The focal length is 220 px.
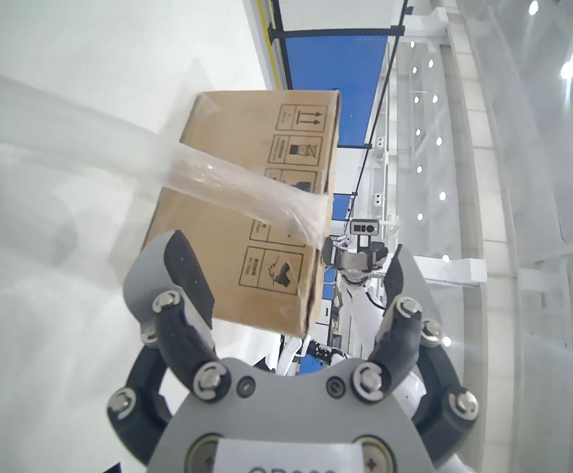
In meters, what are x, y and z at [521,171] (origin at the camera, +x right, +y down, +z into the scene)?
(4.517, -1.286, 3.866)

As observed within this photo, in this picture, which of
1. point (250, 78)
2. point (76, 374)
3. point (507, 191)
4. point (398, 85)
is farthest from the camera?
point (398, 85)

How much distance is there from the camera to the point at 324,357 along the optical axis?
2.145 meters

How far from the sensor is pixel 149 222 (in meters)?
0.197

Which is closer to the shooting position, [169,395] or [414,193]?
[169,395]

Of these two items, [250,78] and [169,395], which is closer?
[169,395]

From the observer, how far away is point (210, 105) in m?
0.234

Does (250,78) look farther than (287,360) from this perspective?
No

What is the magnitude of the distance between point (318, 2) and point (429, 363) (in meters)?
2.476

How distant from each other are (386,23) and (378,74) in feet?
1.507

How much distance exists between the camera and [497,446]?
3.335 meters

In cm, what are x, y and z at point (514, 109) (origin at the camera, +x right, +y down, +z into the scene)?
(458.8, -264.0, 395.4)

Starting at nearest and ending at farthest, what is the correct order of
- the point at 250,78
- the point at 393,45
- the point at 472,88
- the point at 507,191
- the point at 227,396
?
the point at 227,396, the point at 250,78, the point at 393,45, the point at 507,191, the point at 472,88

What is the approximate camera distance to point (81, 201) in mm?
138

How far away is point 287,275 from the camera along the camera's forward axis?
0.611ft

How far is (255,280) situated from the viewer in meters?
0.188

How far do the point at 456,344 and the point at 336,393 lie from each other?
6648 millimetres

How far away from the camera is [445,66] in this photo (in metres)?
5.803

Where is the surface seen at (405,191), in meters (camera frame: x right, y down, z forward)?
(3.204, -1.270, 5.991)

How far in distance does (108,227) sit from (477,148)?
6.644m

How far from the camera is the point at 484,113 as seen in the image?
15.718 ft

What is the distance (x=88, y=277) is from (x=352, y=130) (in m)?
3.167

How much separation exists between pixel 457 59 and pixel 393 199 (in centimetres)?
414.0
